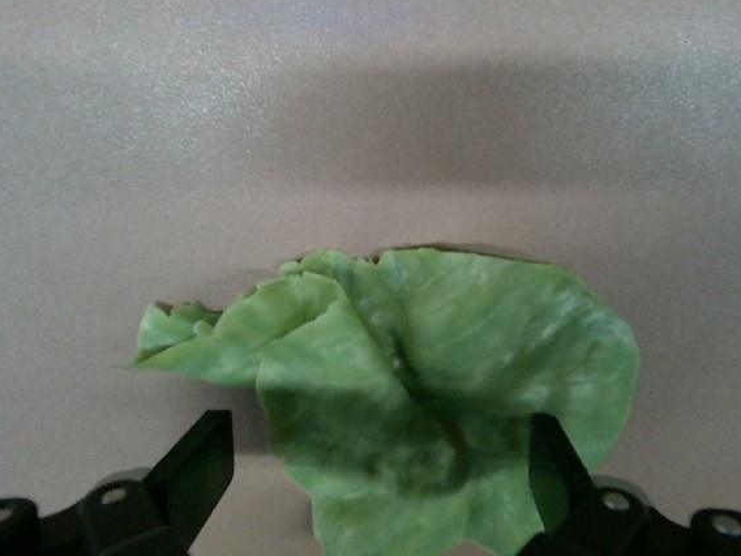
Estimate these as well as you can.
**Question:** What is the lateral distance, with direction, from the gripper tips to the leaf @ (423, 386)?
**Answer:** right by 1.3 centimetres

